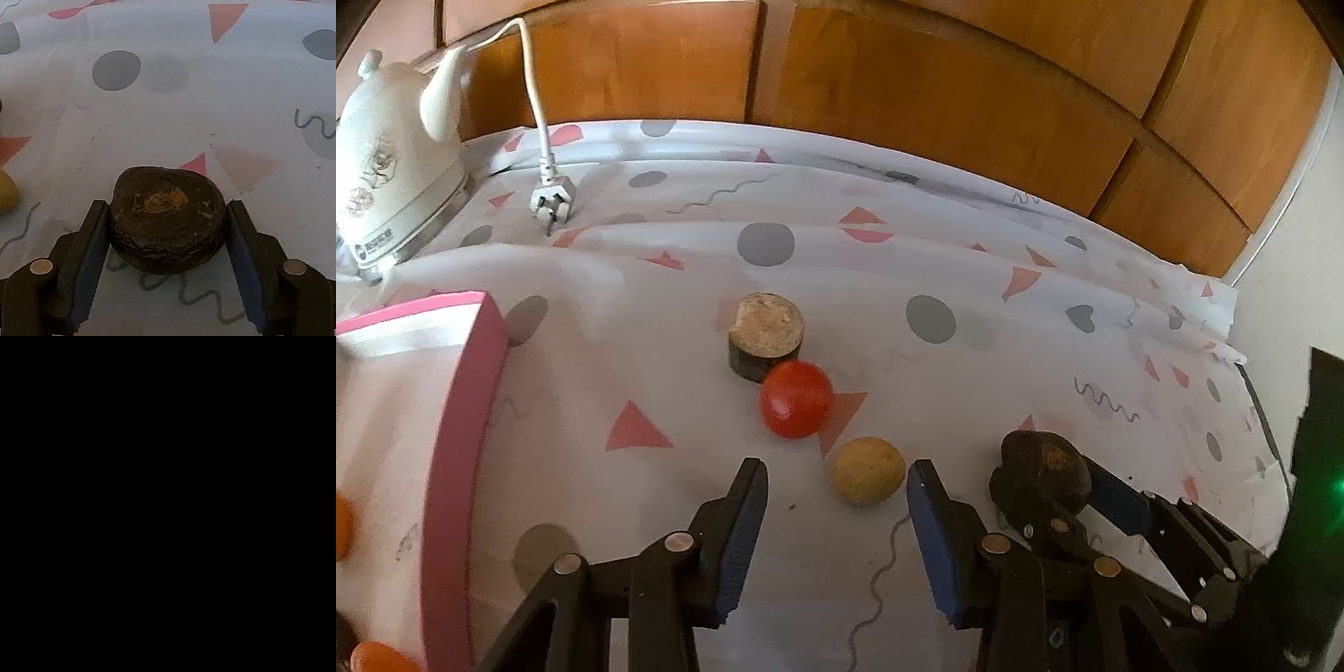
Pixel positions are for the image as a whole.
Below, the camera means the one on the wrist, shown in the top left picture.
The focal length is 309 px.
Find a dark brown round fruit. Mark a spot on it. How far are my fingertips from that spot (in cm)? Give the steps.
Where the fingertips would meet: at (168, 209), depth ~ 12.9 cm
Dark brown round fruit: at (169, 218), depth ~ 10.2 cm
Forward = object depth - fingertip depth = 10.2 - 12.9 = -2.7 cm
Right of the fingertips ~ 0.0 cm
Down from the fingertips ~ -0.4 cm
Total distance = sqrt(forward**2 + right**2 + down**2) = sqrt((-2.7)**2 + 0.0**2 + (-0.4)**2) = 2.7 cm
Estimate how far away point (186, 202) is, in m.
0.108
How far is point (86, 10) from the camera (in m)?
0.196
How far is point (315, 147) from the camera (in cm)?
14.6
